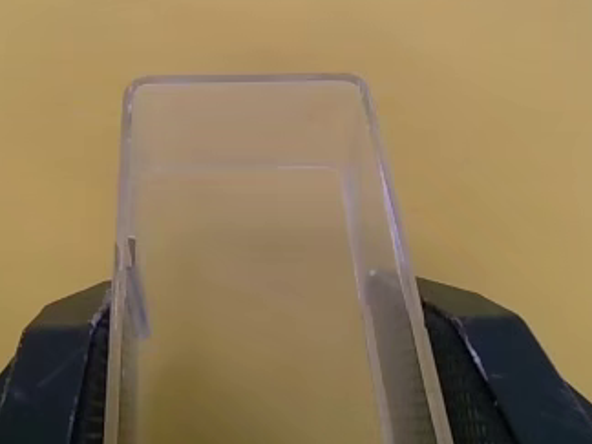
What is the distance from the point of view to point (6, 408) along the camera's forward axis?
0.064m

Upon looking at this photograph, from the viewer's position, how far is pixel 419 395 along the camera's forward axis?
0.080 meters

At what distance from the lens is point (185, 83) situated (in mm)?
104

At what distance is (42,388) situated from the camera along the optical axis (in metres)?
0.066

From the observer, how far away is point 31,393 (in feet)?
0.215

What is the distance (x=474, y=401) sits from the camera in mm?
73

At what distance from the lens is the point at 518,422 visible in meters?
0.067
